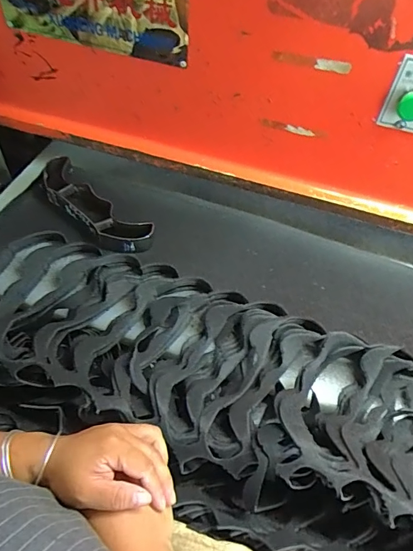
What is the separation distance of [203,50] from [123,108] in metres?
0.157

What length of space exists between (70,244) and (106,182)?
160 millimetres

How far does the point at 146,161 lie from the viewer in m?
0.683

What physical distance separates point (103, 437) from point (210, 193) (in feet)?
1.435

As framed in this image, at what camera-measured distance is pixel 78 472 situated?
0.388 metres

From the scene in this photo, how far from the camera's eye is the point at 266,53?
20.88 inches

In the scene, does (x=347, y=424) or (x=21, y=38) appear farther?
(x=21, y=38)

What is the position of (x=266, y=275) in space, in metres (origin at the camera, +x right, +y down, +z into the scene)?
(0.089, 0.000, 0.629)

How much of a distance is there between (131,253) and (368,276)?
357mm

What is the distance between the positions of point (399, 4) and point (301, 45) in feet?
0.362

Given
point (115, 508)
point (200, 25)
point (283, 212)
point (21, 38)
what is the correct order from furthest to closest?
1. point (283, 212)
2. point (21, 38)
3. point (200, 25)
4. point (115, 508)

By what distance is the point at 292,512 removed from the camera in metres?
0.470

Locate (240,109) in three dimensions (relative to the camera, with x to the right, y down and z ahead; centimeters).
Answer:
(4.8, -23.6, 60.3)

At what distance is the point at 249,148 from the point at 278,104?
0.278ft

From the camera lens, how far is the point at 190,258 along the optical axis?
2.099ft

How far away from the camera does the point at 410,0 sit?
18.03 inches

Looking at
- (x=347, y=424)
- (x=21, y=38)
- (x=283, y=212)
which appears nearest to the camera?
(x=347, y=424)

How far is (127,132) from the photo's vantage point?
0.676 meters

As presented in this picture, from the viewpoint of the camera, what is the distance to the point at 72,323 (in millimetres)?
543

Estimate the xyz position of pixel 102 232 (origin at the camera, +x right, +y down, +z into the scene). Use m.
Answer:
(-0.152, -0.063, 0.618)

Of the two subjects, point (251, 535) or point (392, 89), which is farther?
point (392, 89)

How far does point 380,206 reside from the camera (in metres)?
0.644

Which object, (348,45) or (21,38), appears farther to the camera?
(21,38)
